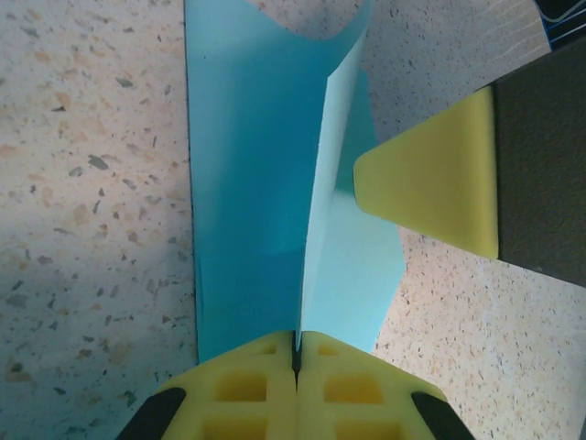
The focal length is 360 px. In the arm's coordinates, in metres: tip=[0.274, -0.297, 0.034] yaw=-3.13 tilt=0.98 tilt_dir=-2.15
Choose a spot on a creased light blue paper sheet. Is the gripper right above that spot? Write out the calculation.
Creased light blue paper sheet: pixel (257, 77)
Spot straight below the gripper: (248, 346)
Offset right in the image ~ -0.002 m
Offset up in the image ~ 0.096 m
Image right, in the arm's axes = (cos(yaw), sin(yaw)) = (cos(-3.13), sin(-3.13)) = (-1.000, -0.012)
Image up, in the arm's axes = (-sin(yaw), cos(yaw)) = (0.012, -1.000)
Move = offset right * image right + offset up * image up = -0.002 * (-1.000, -0.012) + 0.096 * (0.012, -1.000) = (0.003, -0.096) m
Goal = tip + move = (0.274, -0.297) + (0.003, -0.096) = (0.277, -0.393) m
Length of the move = sqrt(0.003**2 + (-0.096)**2) = 0.096 m
Lined up (within 0.02 m)? 0.096 >= 0.02, so no
